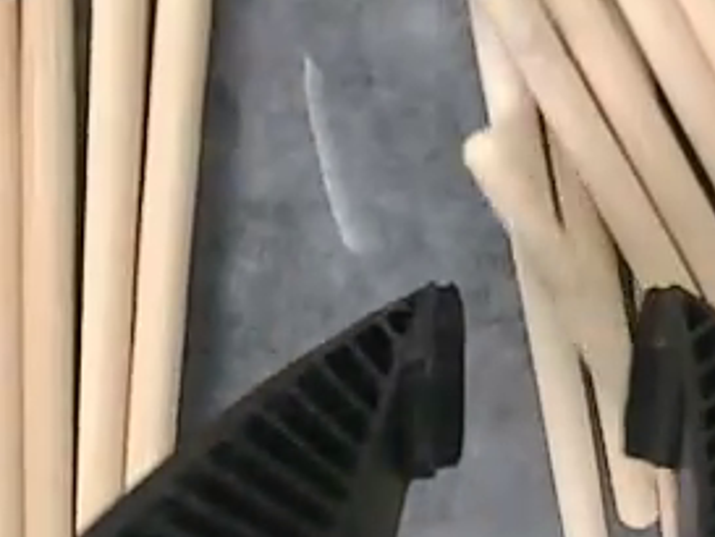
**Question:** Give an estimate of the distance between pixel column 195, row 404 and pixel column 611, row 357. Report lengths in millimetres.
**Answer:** About 54 mm

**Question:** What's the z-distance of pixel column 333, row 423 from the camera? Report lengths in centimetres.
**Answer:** About 11.2 cm

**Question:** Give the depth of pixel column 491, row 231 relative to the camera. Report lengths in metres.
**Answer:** About 0.148 m

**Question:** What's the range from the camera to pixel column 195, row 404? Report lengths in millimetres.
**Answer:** About 161 mm

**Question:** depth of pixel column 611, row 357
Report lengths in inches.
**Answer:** About 5.9 in

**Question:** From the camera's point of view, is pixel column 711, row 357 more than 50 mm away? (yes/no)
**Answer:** Yes

